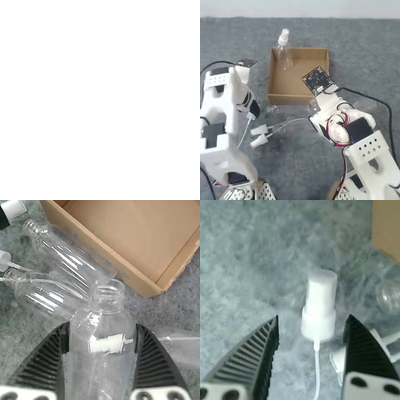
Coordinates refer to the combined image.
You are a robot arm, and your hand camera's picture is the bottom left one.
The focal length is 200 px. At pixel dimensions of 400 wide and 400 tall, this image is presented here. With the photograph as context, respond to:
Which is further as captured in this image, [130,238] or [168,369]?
[130,238]

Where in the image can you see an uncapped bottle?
[107,303]

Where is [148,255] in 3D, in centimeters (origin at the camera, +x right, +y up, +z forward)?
(6.1, 5.7, 24.6)

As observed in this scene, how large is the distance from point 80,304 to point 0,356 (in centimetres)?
10.8

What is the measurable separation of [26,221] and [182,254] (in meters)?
0.193

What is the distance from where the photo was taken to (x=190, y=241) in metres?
0.235

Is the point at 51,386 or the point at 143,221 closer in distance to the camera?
the point at 51,386

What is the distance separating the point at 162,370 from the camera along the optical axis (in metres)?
0.090

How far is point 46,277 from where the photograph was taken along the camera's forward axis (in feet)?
0.777

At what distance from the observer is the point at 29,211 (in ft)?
0.807

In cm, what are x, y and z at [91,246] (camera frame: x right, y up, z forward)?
(-0.8, 5.7, 20.8)

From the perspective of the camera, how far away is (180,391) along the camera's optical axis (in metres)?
0.076

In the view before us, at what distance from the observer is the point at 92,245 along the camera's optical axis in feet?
0.665

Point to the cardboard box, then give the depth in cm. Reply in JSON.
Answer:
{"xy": [97, 251], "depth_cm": 20.8}

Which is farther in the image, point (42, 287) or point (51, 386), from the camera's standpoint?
point (42, 287)

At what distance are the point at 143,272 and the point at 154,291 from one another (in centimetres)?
5.4

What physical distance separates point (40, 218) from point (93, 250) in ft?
0.286

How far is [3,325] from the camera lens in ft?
0.758

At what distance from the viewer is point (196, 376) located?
0.761ft
